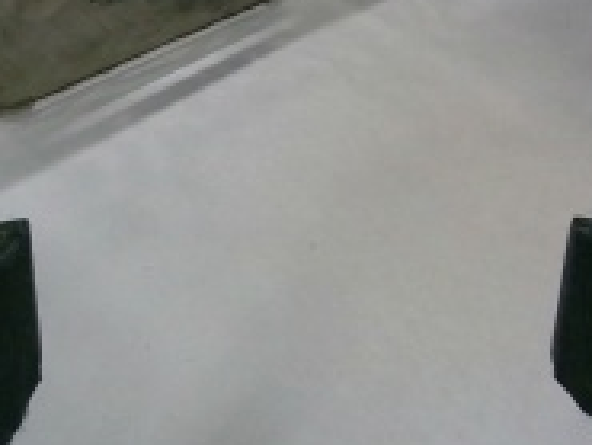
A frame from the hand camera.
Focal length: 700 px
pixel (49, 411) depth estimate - 15.5 cm.
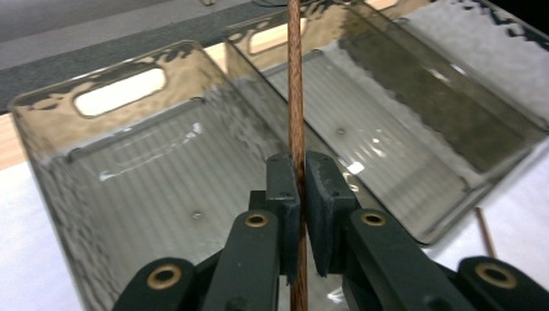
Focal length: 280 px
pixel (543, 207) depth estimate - 29.1 cm.
